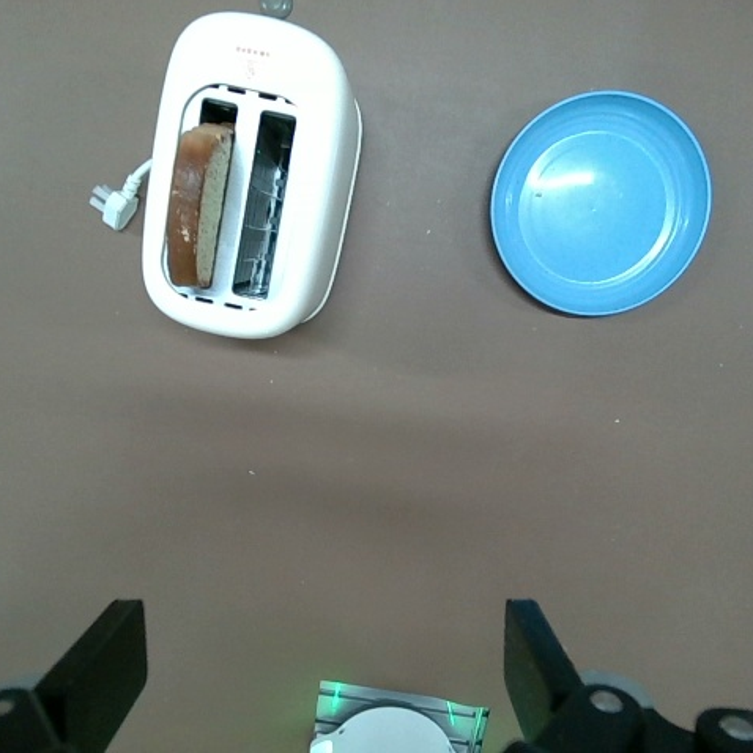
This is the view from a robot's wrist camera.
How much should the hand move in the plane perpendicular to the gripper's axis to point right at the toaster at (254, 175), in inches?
2.7 in left, 7.3 in up
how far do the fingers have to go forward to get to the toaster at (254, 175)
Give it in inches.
11.3 in
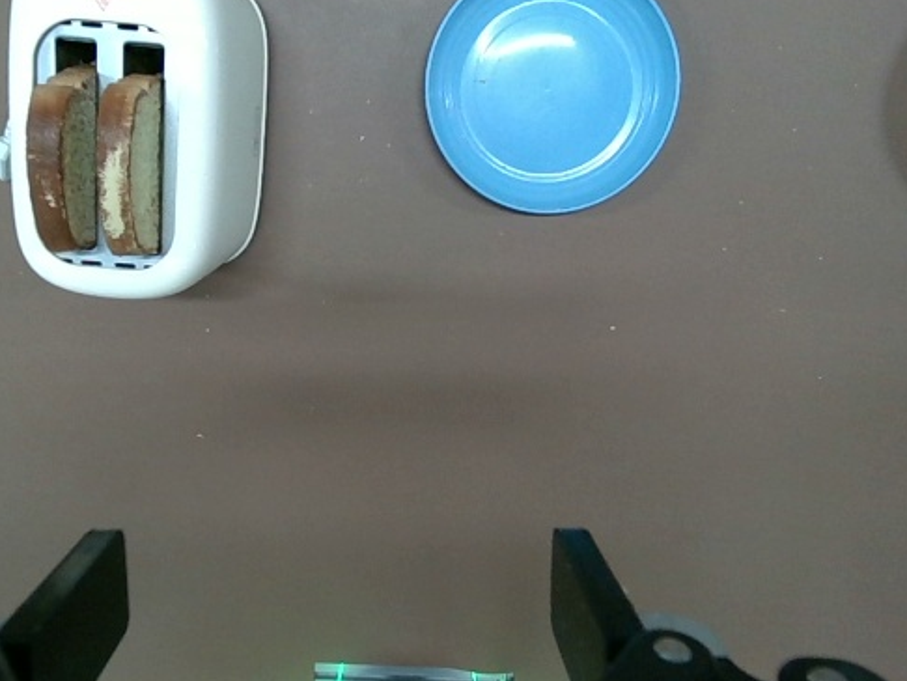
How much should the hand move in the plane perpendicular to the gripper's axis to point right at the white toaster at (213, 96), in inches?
3.8 in left, 5.7 in up
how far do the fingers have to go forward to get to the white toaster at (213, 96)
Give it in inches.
11.6 in
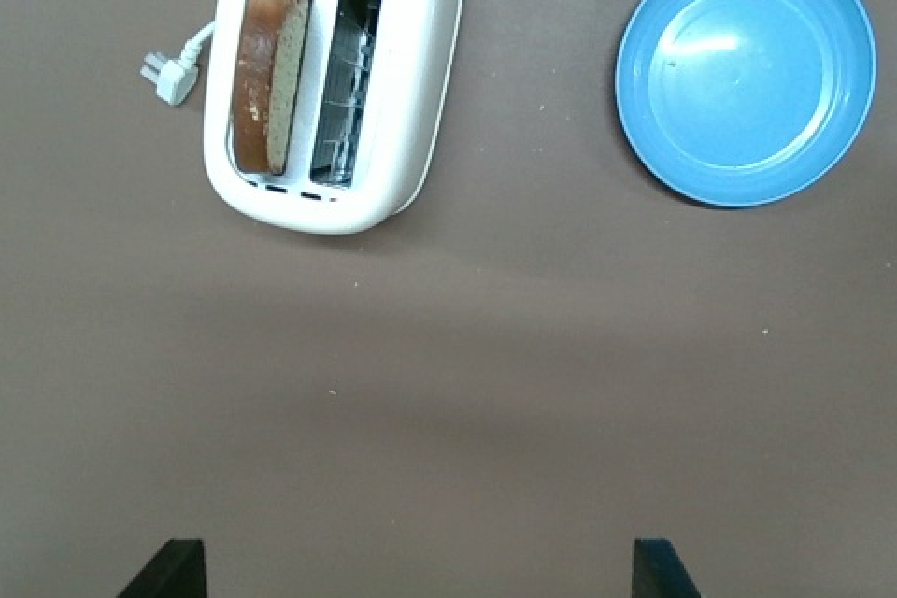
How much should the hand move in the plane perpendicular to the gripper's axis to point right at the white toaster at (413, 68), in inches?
0.9 in left, 6.5 in up
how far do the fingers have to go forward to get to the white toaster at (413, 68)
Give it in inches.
11.1 in
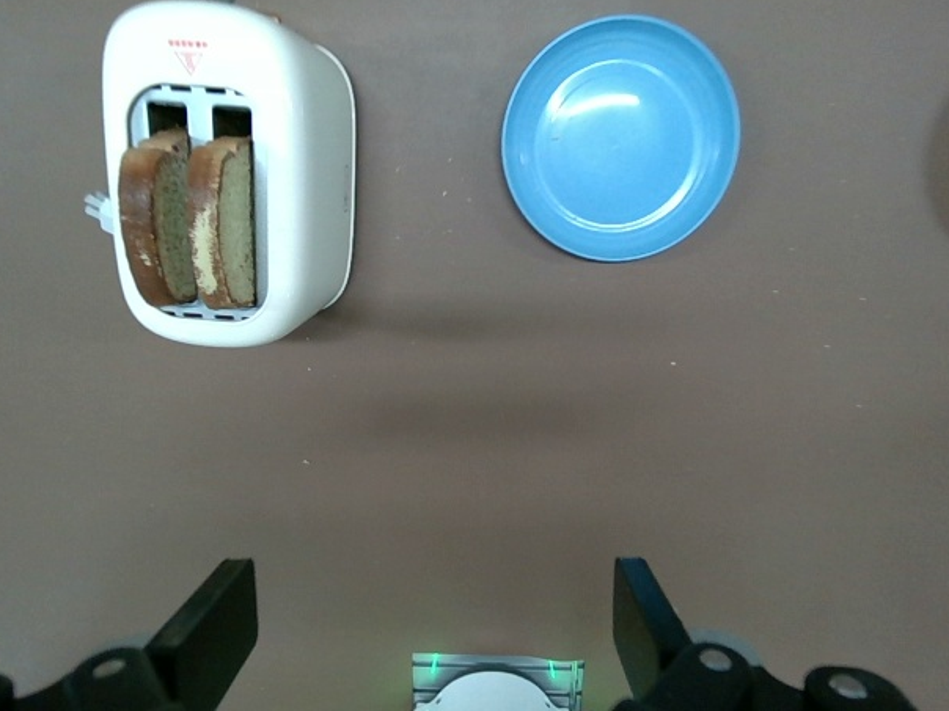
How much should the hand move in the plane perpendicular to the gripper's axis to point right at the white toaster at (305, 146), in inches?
3.9 in left, 6.6 in up
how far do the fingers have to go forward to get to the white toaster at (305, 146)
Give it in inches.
9.7 in
